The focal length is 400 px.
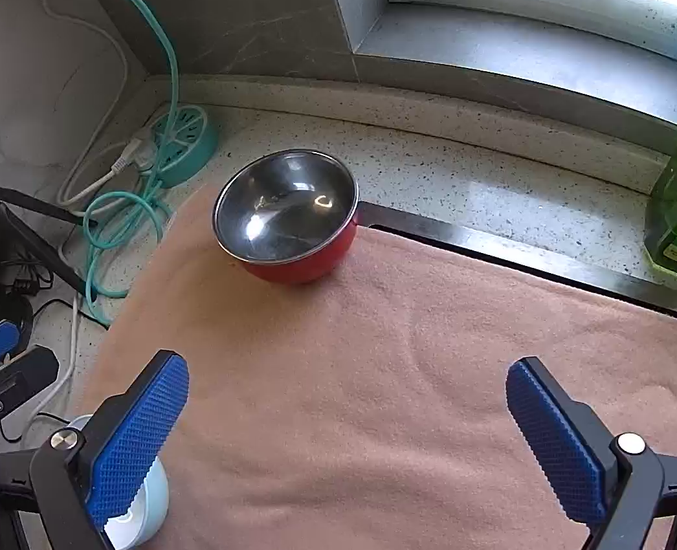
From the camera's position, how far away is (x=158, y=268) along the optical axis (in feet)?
1.134

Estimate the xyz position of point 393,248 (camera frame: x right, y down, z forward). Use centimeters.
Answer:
(4.3, -2.1, 30.7)

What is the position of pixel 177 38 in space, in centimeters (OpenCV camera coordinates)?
(-20.4, -29.1, 40.6)

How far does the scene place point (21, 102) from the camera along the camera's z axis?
13.42 inches

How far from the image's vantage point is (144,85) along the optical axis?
1.627 ft

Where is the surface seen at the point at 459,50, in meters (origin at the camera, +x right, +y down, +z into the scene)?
(0.110, -0.202, 0.310)

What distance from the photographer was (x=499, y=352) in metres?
0.253

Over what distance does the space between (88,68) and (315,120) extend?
331 millimetres

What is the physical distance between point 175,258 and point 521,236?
309mm

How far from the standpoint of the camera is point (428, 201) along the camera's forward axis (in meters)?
0.352

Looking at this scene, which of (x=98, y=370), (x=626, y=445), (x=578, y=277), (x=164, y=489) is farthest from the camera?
(x=98, y=370)

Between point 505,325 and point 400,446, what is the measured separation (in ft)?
0.355

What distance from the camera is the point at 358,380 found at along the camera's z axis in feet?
0.880

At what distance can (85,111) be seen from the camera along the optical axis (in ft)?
1.424

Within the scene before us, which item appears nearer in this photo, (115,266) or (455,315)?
(455,315)

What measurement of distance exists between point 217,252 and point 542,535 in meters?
0.337

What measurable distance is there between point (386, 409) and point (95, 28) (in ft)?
1.852

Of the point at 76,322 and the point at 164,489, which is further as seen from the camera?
the point at 76,322

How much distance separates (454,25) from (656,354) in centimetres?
34.5

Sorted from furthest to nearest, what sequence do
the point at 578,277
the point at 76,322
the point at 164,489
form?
the point at 76,322 > the point at 578,277 > the point at 164,489

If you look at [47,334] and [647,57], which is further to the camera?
[47,334]

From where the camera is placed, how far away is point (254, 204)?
1.036ft

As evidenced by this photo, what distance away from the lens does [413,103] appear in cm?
34.8
